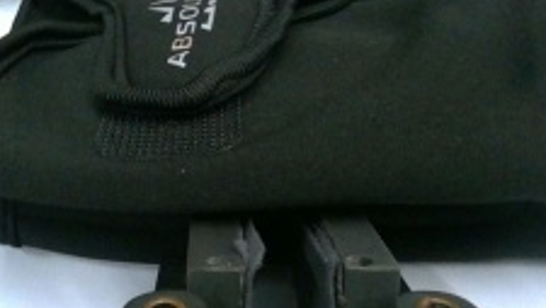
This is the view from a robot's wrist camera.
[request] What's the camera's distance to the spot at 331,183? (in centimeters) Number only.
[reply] 8.5
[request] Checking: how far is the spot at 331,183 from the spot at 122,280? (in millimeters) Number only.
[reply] 46
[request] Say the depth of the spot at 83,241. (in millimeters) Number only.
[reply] 100
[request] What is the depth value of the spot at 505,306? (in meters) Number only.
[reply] 0.104
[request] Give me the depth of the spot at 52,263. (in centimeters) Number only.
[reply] 10.4
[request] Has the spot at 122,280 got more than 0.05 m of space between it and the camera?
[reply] yes
